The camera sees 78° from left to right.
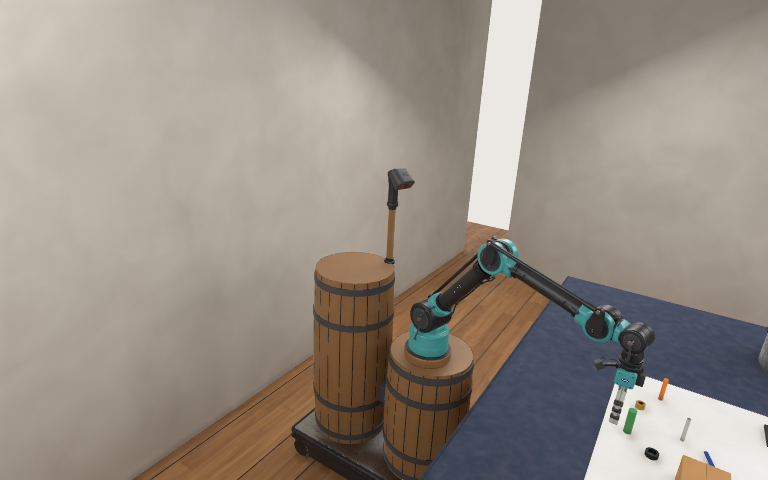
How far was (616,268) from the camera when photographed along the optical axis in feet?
13.583

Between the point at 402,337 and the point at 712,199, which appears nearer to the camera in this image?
the point at 402,337

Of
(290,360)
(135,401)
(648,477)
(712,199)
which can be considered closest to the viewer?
(648,477)

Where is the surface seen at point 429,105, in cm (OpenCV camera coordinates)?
(36.7, -108.5, 384.6)

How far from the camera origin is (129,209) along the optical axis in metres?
1.936

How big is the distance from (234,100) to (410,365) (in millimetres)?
1455

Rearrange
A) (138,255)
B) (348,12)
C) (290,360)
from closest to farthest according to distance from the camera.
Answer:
(138,255), (348,12), (290,360)

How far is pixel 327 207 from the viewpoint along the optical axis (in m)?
3.029

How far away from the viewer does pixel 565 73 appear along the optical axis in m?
3.946

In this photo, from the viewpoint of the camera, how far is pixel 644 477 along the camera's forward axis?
145.0 cm

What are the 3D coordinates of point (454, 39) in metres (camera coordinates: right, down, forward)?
(0.584, -1.660, 3.946)

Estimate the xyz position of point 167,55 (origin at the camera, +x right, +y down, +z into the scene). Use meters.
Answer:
(-0.873, -0.744, 1.922)

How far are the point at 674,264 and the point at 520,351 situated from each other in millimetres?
2553

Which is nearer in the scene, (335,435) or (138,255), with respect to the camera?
(138,255)

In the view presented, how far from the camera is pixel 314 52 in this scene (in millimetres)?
2616

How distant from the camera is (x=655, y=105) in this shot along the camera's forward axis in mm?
3661

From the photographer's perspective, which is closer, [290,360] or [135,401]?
[135,401]

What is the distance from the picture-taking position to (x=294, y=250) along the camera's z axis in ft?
9.368

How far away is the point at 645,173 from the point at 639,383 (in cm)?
296.9

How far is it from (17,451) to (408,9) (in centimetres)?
320.7

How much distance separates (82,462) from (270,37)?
208.9 centimetres

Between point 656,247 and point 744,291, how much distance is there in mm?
678

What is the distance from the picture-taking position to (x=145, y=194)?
1.979 metres
